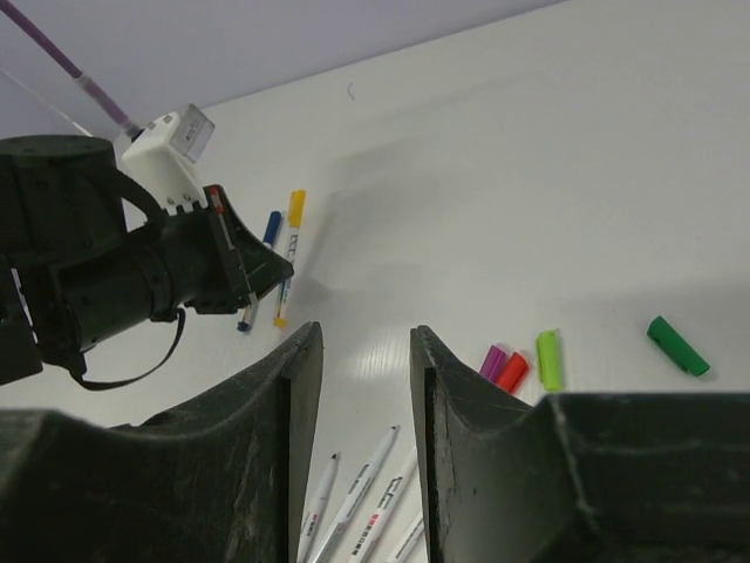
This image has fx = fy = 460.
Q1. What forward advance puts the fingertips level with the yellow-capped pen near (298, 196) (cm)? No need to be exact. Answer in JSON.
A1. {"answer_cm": 32}

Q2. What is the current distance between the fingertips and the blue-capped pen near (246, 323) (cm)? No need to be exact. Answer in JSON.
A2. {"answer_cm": 33}

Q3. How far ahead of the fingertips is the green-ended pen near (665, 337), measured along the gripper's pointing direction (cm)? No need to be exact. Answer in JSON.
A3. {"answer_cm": 8}

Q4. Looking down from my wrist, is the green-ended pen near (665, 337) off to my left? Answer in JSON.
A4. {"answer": false}

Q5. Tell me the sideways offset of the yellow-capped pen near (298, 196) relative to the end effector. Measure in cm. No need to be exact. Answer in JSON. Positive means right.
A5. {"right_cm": -10}

